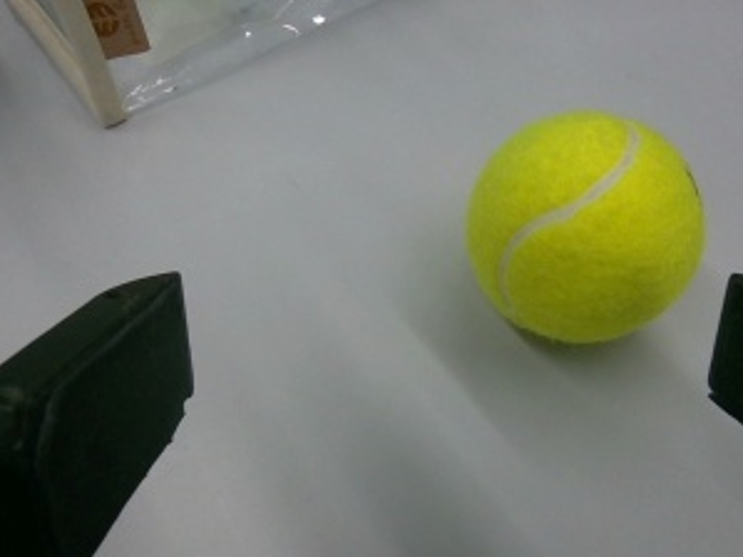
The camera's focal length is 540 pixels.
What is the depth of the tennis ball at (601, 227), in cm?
13.9
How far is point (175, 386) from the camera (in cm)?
7.4
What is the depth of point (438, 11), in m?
0.27
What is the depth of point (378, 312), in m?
0.18
